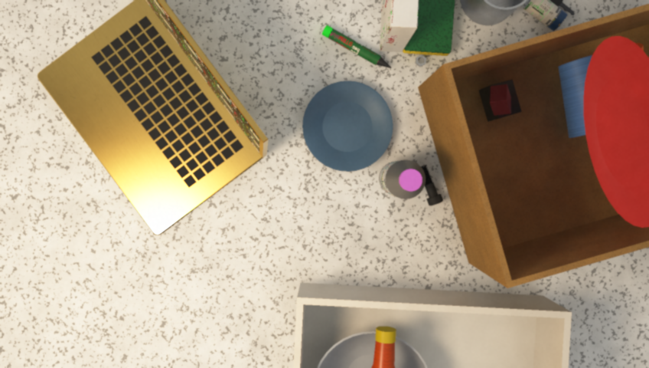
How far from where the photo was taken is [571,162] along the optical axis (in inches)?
40.01

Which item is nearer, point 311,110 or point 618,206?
point 618,206

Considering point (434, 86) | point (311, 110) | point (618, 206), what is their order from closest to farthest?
1. point (618, 206)
2. point (434, 86)
3. point (311, 110)

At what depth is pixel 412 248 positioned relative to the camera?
3.357 ft

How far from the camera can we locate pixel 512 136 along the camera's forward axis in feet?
3.332

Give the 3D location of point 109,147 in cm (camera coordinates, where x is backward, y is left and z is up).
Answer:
(-100.9, 34.8, 5.9)

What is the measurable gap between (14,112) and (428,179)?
68.6 centimetres

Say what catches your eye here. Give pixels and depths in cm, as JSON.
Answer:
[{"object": "bolt", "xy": [431, 188], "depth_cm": 100.1}, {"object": "plate", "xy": [620, 126], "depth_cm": 80.5}]

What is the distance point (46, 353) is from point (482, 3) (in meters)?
0.891

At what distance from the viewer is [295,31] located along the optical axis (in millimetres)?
1016

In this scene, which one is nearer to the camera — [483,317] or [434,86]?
[434,86]

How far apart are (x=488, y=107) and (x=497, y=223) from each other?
189 mm

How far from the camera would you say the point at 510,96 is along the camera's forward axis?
951mm

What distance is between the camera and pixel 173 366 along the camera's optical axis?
40.48 inches

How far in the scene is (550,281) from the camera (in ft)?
3.358

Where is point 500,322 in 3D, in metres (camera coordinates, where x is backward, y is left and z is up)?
(-1.022, -0.289, -0.227)

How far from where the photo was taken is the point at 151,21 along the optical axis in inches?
39.54

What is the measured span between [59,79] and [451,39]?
63.4cm
